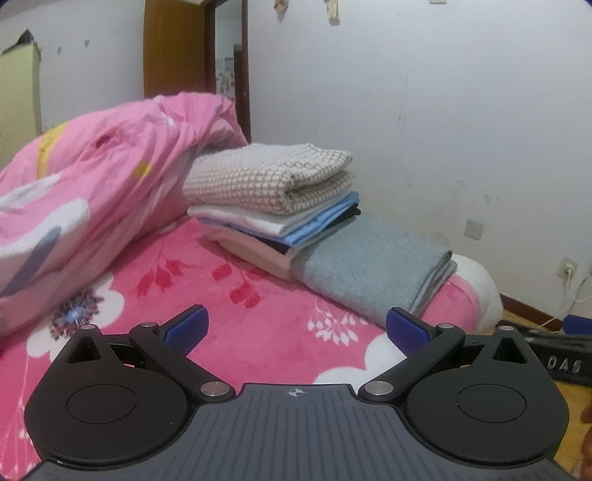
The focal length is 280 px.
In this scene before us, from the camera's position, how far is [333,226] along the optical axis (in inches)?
21.36

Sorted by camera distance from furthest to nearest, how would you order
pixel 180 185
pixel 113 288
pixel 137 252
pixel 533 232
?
pixel 533 232 > pixel 180 185 > pixel 137 252 > pixel 113 288

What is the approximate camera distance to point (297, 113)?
5.617 feet

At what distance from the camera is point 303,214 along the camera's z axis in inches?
18.58

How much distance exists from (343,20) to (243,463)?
5.837 feet

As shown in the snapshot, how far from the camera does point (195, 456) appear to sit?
0.04 m

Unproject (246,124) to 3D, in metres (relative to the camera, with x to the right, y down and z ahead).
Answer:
(-0.428, -0.999, 2.167)

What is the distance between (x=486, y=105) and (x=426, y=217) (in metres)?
0.64

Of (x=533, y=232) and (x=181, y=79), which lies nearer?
(x=533, y=232)

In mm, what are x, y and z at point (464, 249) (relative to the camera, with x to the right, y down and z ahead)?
(817, 38, 1176)

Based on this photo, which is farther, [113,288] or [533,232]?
[533,232]

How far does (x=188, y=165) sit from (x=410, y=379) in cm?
81.9

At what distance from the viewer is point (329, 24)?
4.169ft

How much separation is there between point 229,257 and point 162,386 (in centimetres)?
56.4

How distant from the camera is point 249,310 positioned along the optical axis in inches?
17.52

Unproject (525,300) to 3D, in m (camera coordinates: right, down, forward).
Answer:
(1.107, 0.286, 0.970)

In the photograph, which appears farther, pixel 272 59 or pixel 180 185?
pixel 272 59

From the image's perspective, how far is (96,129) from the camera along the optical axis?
54.5 cm

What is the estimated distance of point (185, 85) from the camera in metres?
2.26

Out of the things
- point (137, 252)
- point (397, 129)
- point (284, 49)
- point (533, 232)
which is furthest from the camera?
point (284, 49)

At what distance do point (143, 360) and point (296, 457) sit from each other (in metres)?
0.07

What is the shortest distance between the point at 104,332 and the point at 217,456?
1.593 ft

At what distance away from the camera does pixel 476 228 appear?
3.601 ft
